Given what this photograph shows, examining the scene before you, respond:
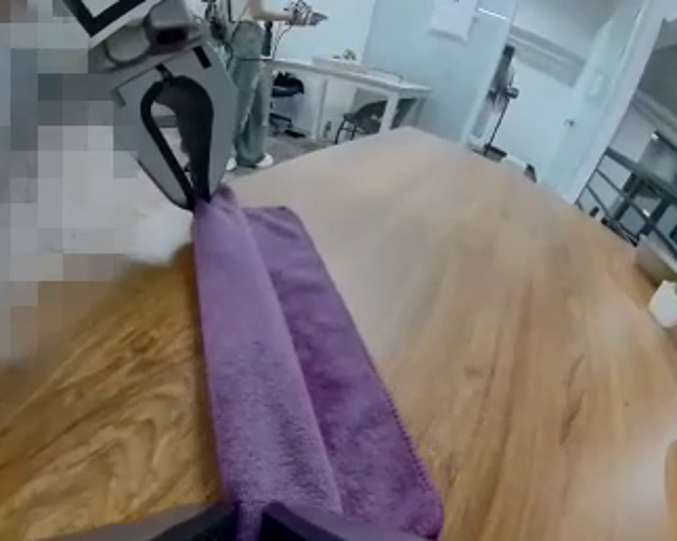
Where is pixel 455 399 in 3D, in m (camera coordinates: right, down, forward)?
(0.071, 0.071, 0.174)

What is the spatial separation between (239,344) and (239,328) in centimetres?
1.0

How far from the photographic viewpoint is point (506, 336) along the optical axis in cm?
23.4

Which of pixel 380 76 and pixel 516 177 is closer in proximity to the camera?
pixel 516 177

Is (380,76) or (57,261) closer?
(57,261)

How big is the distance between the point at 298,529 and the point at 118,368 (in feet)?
0.410

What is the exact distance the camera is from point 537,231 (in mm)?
445

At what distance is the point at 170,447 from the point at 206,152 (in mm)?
204

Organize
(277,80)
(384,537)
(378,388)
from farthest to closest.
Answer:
(277,80) > (378,388) > (384,537)

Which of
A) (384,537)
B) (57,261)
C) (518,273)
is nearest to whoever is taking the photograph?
(384,537)

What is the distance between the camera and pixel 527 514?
12.8 cm

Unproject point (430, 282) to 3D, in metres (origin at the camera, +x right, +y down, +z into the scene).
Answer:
(0.074, 0.008, 0.261)

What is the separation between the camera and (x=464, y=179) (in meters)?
0.532

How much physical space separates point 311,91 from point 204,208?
3382 millimetres

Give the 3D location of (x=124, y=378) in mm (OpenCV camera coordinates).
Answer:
(-107, 51, 127)

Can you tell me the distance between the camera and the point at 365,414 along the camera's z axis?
0.145 m

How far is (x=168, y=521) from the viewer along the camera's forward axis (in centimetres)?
6.3

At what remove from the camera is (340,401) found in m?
0.146

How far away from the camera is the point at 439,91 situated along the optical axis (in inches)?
109.89

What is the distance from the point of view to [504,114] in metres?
4.277

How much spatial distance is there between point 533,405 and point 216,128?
28.7 centimetres

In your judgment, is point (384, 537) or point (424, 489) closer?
point (384, 537)

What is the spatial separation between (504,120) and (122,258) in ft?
17.185
